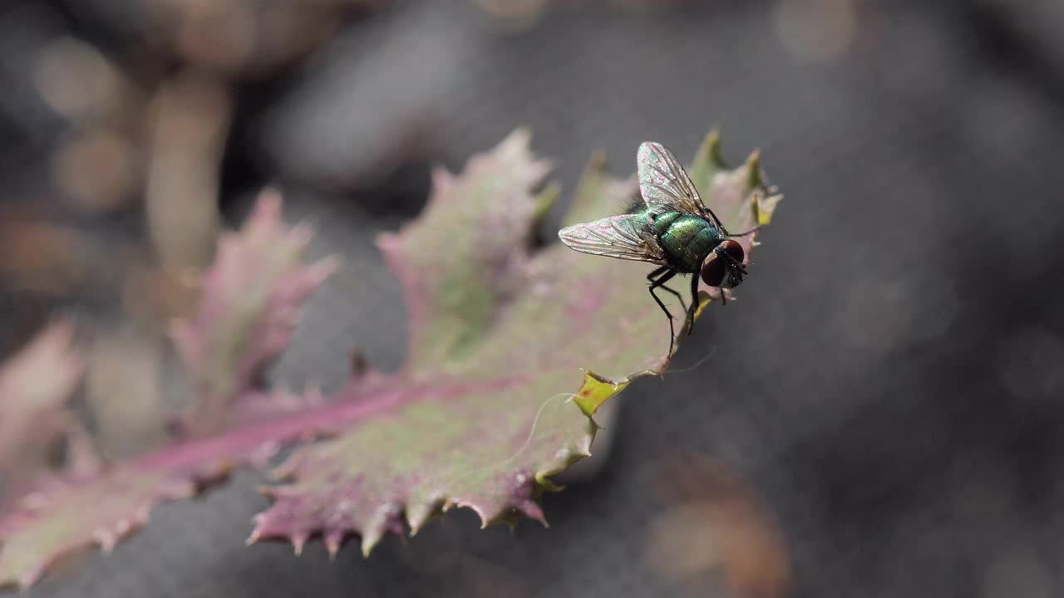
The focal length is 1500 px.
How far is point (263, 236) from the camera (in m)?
0.104
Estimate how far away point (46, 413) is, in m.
0.114
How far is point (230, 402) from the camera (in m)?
0.104
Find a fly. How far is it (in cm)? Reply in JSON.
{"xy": [666, 233], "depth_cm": 8.5}
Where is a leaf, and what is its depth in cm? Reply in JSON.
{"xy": [493, 356], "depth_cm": 9.0}
